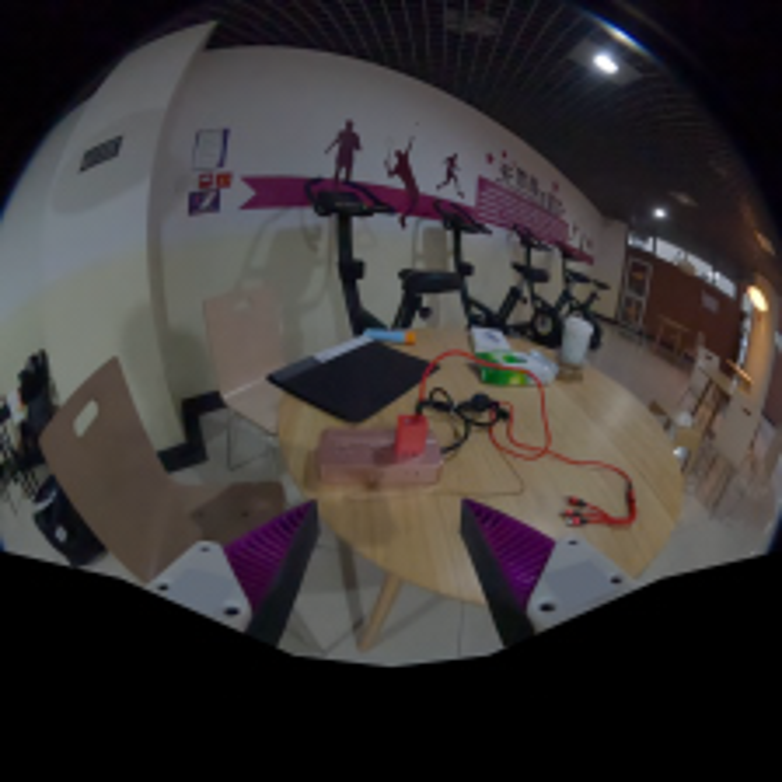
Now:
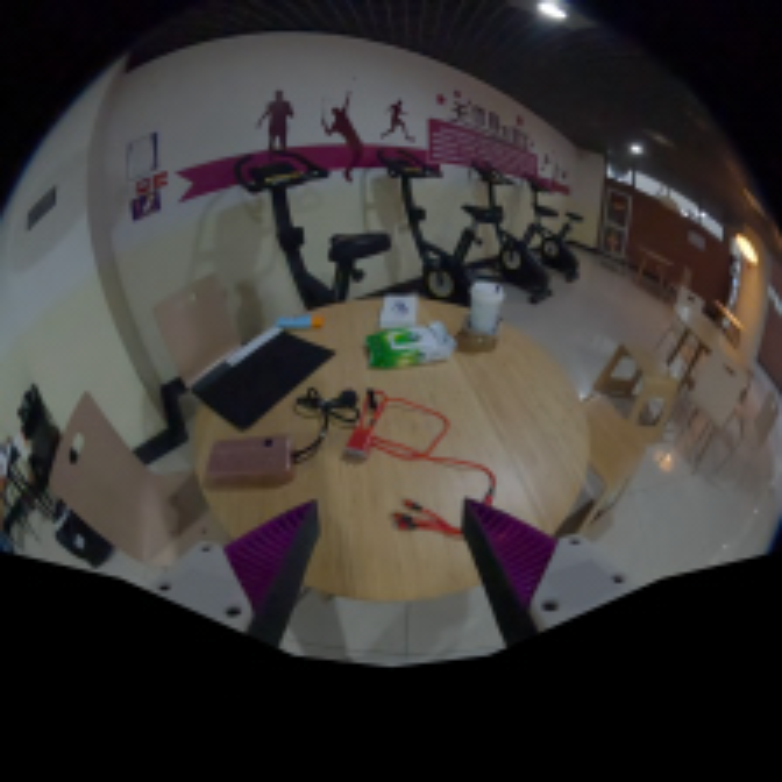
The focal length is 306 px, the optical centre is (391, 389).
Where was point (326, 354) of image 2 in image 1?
[430, 367]
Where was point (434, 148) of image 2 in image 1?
[480, 207]
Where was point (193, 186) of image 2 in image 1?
[256, 197]
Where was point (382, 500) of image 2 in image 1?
[544, 498]
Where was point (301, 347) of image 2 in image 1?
[399, 357]
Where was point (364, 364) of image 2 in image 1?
[475, 379]
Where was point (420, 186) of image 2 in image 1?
[468, 242]
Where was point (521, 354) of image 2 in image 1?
[605, 386]
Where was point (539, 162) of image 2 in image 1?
[569, 230]
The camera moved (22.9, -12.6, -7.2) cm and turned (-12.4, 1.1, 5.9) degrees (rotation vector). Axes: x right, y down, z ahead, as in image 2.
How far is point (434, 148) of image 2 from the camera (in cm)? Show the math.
In image 1: (480, 207)
Lens distortion: too large to triangulate
Estimated depth: about 223.2 cm
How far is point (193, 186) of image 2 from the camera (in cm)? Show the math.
In image 1: (256, 197)
Lens distortion: too large to triangulate
Estimated depth: about 122.8 cm
